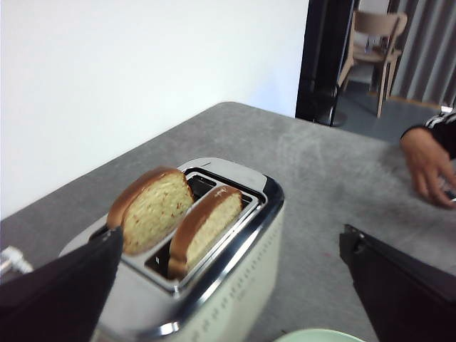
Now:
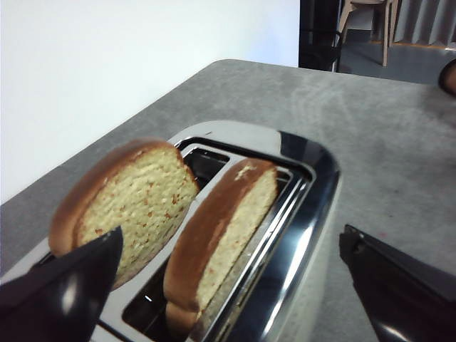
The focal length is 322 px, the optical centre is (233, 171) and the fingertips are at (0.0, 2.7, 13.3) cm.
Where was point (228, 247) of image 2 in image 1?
[206, 232]
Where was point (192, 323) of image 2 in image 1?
[181, 269]
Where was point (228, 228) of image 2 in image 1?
[207, 221]
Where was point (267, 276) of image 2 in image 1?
[225, 254]
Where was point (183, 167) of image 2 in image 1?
[186, 186]
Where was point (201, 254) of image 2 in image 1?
[191, 231]
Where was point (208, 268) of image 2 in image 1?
[194, 240]
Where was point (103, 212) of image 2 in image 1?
[139, 206]
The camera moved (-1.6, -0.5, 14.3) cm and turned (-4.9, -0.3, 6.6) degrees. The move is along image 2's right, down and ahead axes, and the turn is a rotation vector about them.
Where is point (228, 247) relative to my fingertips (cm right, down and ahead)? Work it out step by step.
Same point in image 1: (206, 232)
Lens distortion: small
Without the rotation = (206, 232) rotated by (4.9, 0.3, -6.6) degrees = (214, 206)
Disparity in y = 206 - 247 = -41 px
Pixels from centre = 206 - 171 = 35 px
Depth = (focal length × move down - pixels from centre × move ahead) / disparity = (322 × (-0.5) - 35 × 14.3) / (-41) = (-161 - 500.5) / (-41) = -661.5 / (-41) = 16.1 cm
Right of the camera = (x - centre x) × depth / focal length = (228 - 233) × 16.1 / 322 = -0.2 cm
Down from the camera = (y - centre y) × depth / focal length = (247 - 171) × 16.1 / 322 = 3.8 cm
From the fingertips = (right, down, depth) - fingertips = (-0.2, 3.8, 16.1) - (0.0, 2.7, 13.3) = (-0.2, 1.1, 2.8) cm
If I closed now, would that point be between the fingertips? no
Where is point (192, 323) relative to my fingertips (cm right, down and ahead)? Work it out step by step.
Same point in image 1: (181, 269)
Lens distortion: small
Without the rotation = (181, 269) rotated by (4.9, 0.3, -6.6) degrees = (194, 245)
Disparity in y = 245 - 323 = -78 px
Pixels from centre = 245 - 171 = 74 px
Depth = (focal length × move down - pixels from centre × move ahead) / disparity = (322 × (-0.5) - 74 × 14.3) / (-78) = (-161 - 1058.2) / (-78) = -1219.2 / (-78) = 15.6 cm
Right of the camera = (x - centre x) × depth / focal length = (192 - 233) × 15.6 / 322 = -2.0 cm
Down from the camera = (y - centre y) × depth / focal length = (323 - 171) × 15.6 / 322 = 7.4 cm
From the fingertips = (right, down, depth) - fingertips = (-2.0, 7.4, 15.6) - (0.0, 2.7, 13.3) = (-2.0, 4.7, 2.3) cm
If I closed now, would that point be between the fingertips? no
